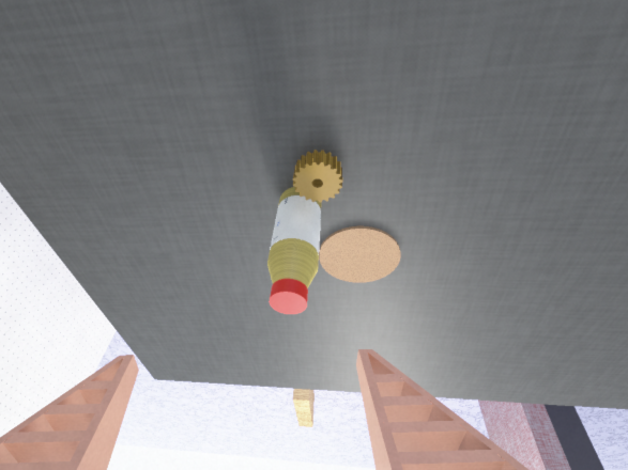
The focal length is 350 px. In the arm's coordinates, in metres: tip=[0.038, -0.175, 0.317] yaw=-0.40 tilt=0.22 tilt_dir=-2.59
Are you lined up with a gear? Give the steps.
Gear: pixel (321, 170)
Where the gripper would land: (305, 67)
Gap right in the picture ≈ 0.019 m
Gap up in the picture ≈ -0.082 m
Picture right, in the arm's axes = (cos(yaw), sin(yaw)) = (cos(-0.40), sin(-0.40)) = (0.921, -0.389)
Picture up, in the arm's axes = (-sin(yaw), cos(yaw)) = (0.389, 0.921)
Move = gap right × picture right + gap up × picture up = 0.019 × (0.921, -0.389) + (-0.082) × (0.389, 0.921) = (-0.014, -0.083) m
Goal = tip + move = (0.038, -0.175) + (-0.014, -0.083) = (0.024, -0.258) m
Distance to move = √((-0.014)² + (-0.083)²) = 0.084 m
Lined up (within 0.02 m)? 0.084 ≥ 0.02, so no
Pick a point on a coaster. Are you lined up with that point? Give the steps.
Coaster: pixel (360, 254)
Where the gripper would land: (305, 67)
Gap right in the picture ≈ 0.071 m
Gap up in the picture ≈ -0.208 m
Picture right, in the arm's axes = (cos(yaw), sin(yaw)) = (cos(-0.40), sin(-0.40)) = (0.921, -0.389)
Picture up, in the arm's axes = (-sin(yaw), cos(yaw)) = (0.389, 0.921)
Move = gap right × picture right + gap up × picture up = 0.071 × (0.921, -0.389) + (-0.208) × (0.389, 0.921) = (-0.016, -0.219) m
Goal = tip + move = (0.038, -0.175) + (-0.016, -0.219) = (0.022, -0.394) m
Distance to move = √((-0.016)² + (-0.219)²) = 0.220 m
Lined up (within 0.02 m)? 0.220 ≥ 0.02, so no
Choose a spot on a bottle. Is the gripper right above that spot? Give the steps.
Bottle: pixel (293, 251)
Where the gripper would land: (305, 67)
Gap right in the picture ≈ 0.000 m
Gap up in the picture ≈ -0.118 m
Picture right, in the arm's axes = (cos(yaw), sin(yaw)) = (cos(-0.40), sin(-0.40)) = (0.921, -0.389)
Picture up, in the arm's axes = (-sin(yaw), cos(yaw)) = (0.389, 0.921)
Move = gap right × picture right + gap up × picture up = 0.000 × (0.921, -0.389) + (-0.118) × (0.389, 0.921) = (-0.046, -0.109) m
Goal = tip + move = (0.038, -0.175) + (-0.046, -0.109) = (-0.008, -0.284) m
Distance to move = √((-0.046)² + (-0.109)²) = 0.118 m
Lined up (within 0.02 m)? 0.118 ≥ 0.02, so no
